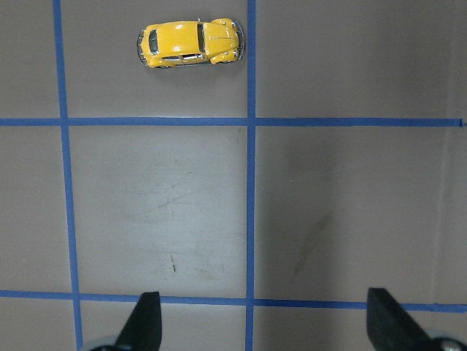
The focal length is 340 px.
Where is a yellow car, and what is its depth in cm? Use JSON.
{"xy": [184, 43], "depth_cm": 37.9}
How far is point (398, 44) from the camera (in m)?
0.399
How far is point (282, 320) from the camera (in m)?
0.458
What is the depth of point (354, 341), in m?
0.456
